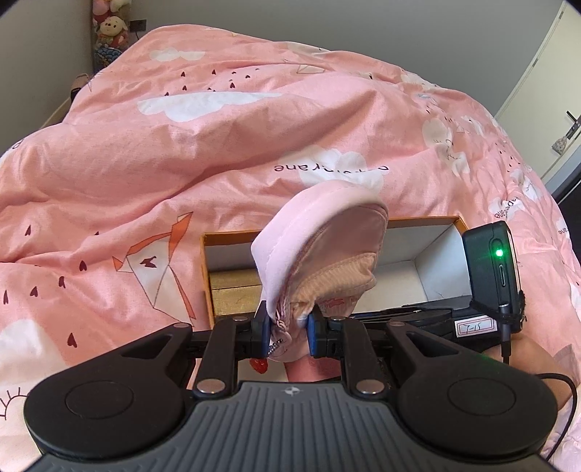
[request] Give me the depth of the orange-rimmed white box at (425,220). Use inches. Answer in a sentence.
[reply] The orange-rimmed white box at (425,220) sits 10.9 inches from the camera.
[request] In this picture, how far from the camera is the pink patterned duvet at (181,163)? Use inches. Answer in a sentence.
[reply] The estimated depth of the pink patterned duvet at (181,163) from the camera is 12.0 inches.
[request] I want to know how far the orange-rimmed white box at (425,220) is from the pink patterned duvet at (181,163). Use inches. Answer in a sentence.
[reply] From the orange-rimmed white box at (425,220) to the pink patterned duvet at (181,163) it is 11.6 inches.
[request] What's the camera's distance to point (142,84)? Use inches. Answer in a sentence.
[reply] From the viewpoint of this photo, point (142,84) is 16.5 inches away.
[request] distance from camera to point (67,163)? Use inches. Answer in a sentence.
[reply] Seen from the camera, point (67,163) lies at a depth of 9.2 inches.
[request] Report the depth value at point (229,29). Use inches. Answer in a sentence.
[reply] Along the camera's viewing axis, point (229,29) is 51.3 inches out.
